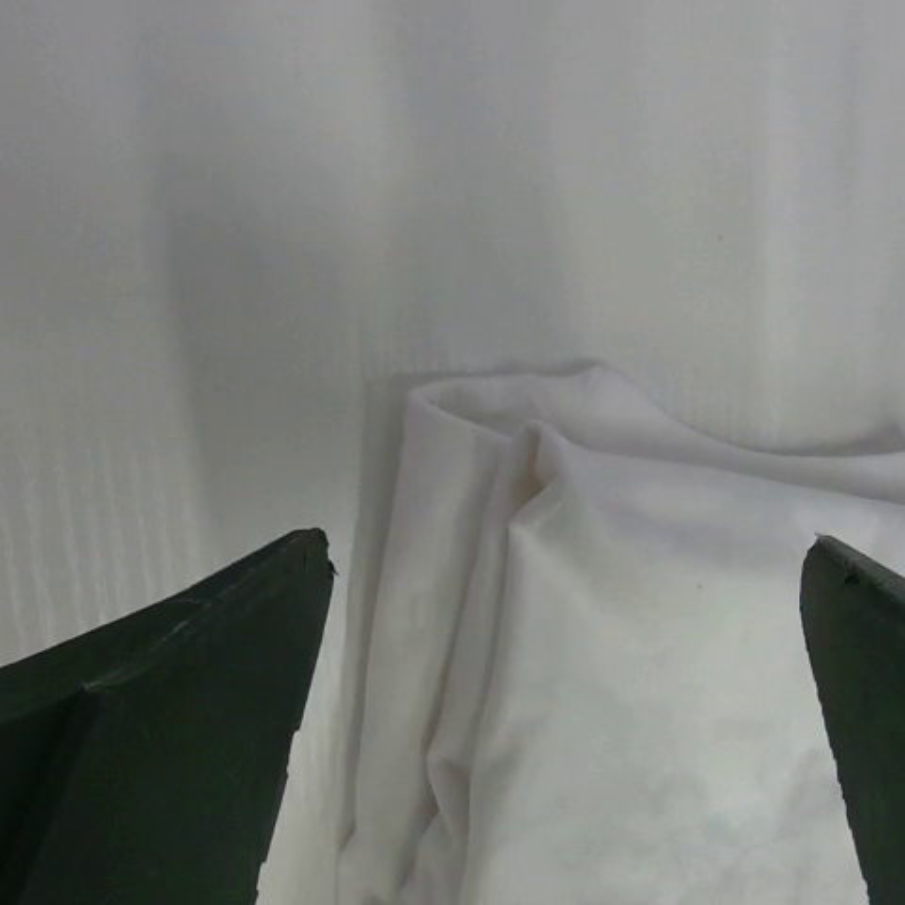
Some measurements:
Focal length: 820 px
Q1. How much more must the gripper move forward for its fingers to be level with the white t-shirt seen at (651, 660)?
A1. 0.018 m or so.

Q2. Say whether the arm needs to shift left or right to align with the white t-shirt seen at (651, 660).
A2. From what I can see, right.

